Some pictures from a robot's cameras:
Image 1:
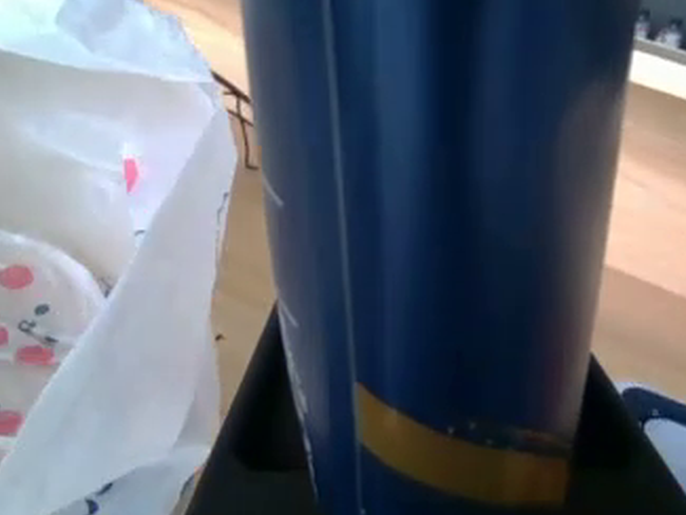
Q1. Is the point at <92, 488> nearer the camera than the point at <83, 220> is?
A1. yes

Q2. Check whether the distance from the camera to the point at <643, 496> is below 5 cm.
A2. no

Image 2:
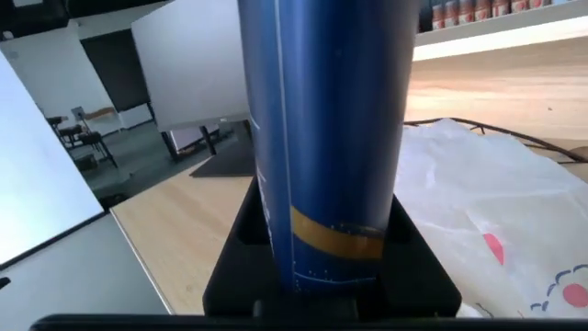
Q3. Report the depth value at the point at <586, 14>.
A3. Roughly 26.4 cm from the viewpoint.

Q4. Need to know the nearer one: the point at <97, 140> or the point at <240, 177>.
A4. Should be the point at <240, 177>.

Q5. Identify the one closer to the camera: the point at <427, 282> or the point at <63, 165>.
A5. Should be the point at <427, 282>.

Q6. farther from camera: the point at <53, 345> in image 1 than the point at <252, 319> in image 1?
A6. no

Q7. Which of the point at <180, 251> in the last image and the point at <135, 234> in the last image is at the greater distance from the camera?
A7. The point at <135, 234> in the last image lies farther out.

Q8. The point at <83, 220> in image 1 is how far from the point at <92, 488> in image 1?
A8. Around 19.8 cm, point to point.

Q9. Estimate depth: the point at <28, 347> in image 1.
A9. The depth is 30.5 cm.

